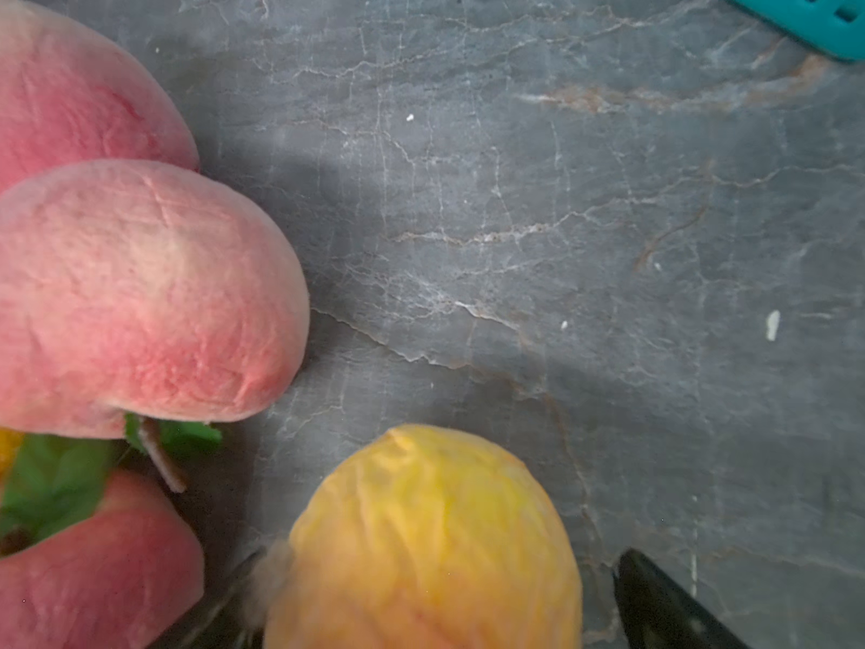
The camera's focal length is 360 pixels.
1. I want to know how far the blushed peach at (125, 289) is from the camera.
I'd estimate 0.072 m.
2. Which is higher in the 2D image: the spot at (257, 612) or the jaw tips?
In the 2D image, the jaw tips appear higher than the spot at (257, 612).
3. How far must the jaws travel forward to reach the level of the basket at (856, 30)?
Still 0.072 m.
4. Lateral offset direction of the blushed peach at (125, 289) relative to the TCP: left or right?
Left!
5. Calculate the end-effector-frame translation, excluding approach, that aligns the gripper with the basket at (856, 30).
Adjust 0.122 m to the right and 0.113 m up.
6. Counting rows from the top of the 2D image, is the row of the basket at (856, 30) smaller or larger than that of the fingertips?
The row number is smaller for the basket at (856, 30).
